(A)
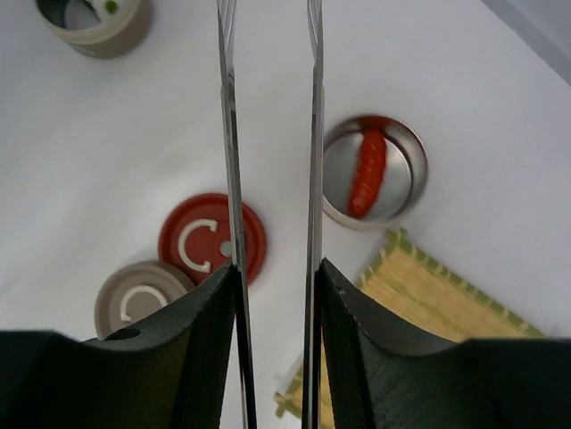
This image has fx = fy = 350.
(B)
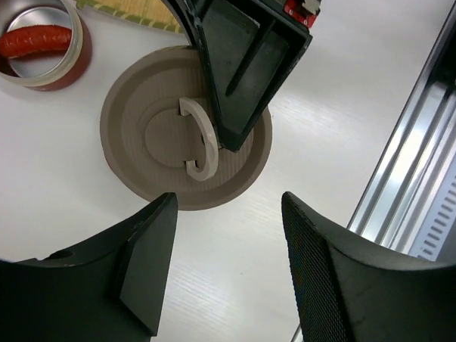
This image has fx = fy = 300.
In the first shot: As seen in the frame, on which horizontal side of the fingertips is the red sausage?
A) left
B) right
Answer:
B
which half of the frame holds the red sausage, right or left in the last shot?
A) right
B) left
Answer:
B
